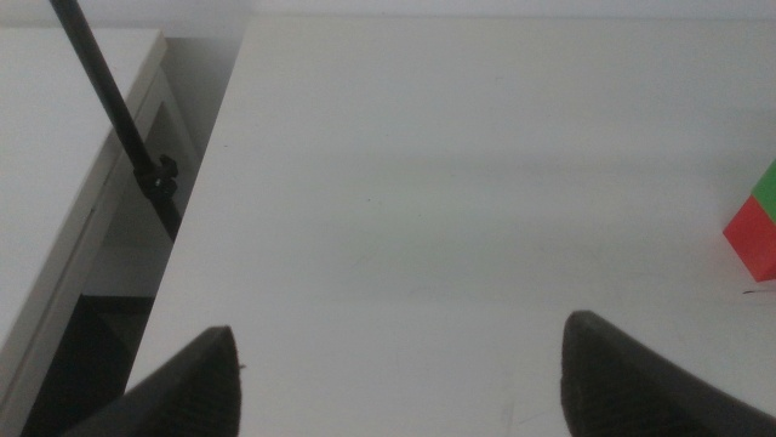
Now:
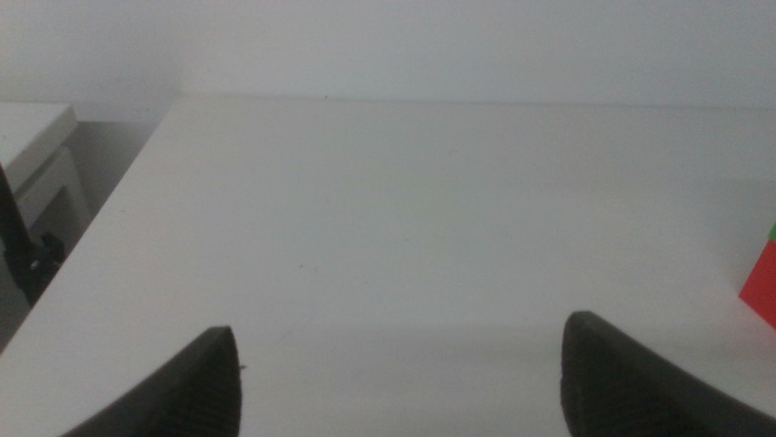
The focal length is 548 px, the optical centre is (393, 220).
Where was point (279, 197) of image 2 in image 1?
[348, 131]
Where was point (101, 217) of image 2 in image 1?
[210, 151]
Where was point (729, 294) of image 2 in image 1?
[715, 229]
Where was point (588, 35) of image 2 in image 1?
out of view
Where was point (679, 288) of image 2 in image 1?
[675, 224]
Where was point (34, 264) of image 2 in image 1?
[158, 181]
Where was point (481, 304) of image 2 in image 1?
[510, 236]
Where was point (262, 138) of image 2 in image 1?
[329, 66]
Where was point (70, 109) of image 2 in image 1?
[161, 34]
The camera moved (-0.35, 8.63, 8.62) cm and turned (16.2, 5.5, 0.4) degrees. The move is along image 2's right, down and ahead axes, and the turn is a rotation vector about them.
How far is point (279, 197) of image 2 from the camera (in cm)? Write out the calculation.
Match in image 1: (348, 131)
Lens distortion: small
Corrected for the turn = (348, 131) rotated by (-16.2, -5.5, -0.4) degrees = (294, 288)
Parallax in y = 288 - 197 = 91 px
Pixels from centre = 288 - 220 = 68 px
Depth = (focal length · move down - pixels from centre · move ahead) / parallax = (548 · 8.63 - 68 · 8.62) / 91 = (4729.24 - 586.16) / 91 = 4143.08 / 91 = 45.5 cm
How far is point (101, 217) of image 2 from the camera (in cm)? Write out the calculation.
Match in image 1: (210, 151)
Lens distortion: small
Corrected for the turn = (210, 151) rotated by (-16.2, -5.5, -0.4) degrees = (148, 309)
Parallax in y = 309 - 217 = 92 px
Pixels from centre = 309 - 220 = 89 px
Depth = (focal length · move down - pixels from centre · move ahead) / parallax = (548 · 8.63 - 89 · 8.62) / 92 = (4729.24 - 767.18) / 92 = 3962.06 / 92 = 43.1 cm
